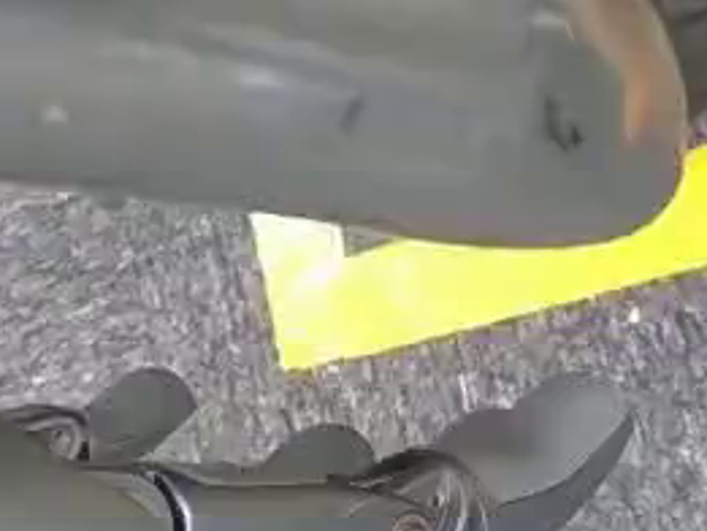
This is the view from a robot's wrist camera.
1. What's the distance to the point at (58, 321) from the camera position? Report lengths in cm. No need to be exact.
87 cm
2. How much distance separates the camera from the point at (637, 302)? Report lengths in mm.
662 mm
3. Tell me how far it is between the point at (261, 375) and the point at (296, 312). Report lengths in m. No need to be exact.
0.05 m
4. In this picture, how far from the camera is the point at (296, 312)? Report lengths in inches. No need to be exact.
30 in
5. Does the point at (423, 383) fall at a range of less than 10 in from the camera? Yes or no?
no
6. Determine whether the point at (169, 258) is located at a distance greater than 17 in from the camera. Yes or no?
yes
